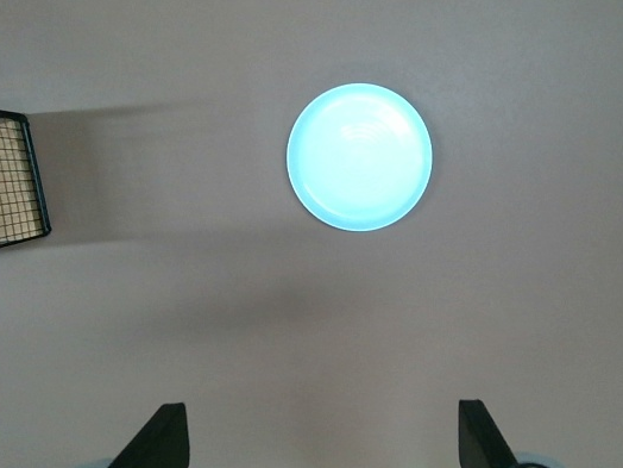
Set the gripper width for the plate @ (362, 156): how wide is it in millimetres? 188
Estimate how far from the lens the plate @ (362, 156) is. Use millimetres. 598
